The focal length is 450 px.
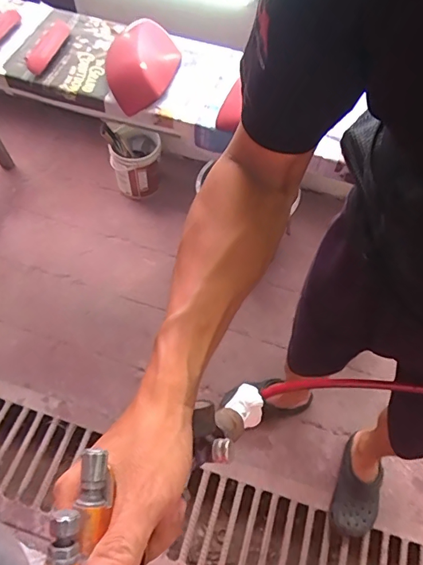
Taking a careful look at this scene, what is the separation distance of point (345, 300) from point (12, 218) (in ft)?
4.513

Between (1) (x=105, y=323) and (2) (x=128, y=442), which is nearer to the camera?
(2) (x=128, y=442)

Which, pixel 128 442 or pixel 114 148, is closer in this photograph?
pixel 128 442

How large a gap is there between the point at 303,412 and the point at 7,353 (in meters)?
0.895

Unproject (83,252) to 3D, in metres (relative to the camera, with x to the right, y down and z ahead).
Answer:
(-0.443, -0.103, 1.566)

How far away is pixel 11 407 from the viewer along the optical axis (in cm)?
130.7

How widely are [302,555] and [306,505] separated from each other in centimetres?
11.6

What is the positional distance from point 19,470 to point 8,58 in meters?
1.038

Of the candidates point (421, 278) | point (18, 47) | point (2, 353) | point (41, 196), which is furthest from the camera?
point (41, 196)

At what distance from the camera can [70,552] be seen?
0.232 meters

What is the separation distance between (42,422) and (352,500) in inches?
34.00

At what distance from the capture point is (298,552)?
1.152 m

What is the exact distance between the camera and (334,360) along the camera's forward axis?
83.9 cm

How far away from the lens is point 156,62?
3.064 feet

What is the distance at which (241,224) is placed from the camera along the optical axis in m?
0.379

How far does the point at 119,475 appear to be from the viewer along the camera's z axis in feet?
0.883

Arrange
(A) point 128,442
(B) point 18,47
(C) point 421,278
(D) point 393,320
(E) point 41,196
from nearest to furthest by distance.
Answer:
(A) point 128,442
(C) point 421,278
(D) point 393,320
(B) point 18,47
(E) point 41,196

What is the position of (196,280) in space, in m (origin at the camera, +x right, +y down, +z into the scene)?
(-0.012, -0.002, 0.362)

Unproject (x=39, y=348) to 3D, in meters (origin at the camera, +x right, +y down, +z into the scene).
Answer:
(-0.525, 0.203, 1.377)

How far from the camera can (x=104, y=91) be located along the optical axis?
0.965 meters

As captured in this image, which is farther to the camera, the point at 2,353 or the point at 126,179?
the point at 126,179

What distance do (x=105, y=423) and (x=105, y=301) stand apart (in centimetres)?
39.8

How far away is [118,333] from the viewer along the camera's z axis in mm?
1433
